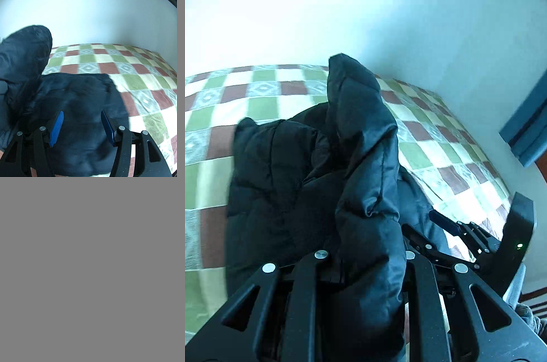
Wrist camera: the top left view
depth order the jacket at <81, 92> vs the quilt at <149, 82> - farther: the quilt
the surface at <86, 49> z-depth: 590 mm
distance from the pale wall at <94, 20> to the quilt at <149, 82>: 678 mm
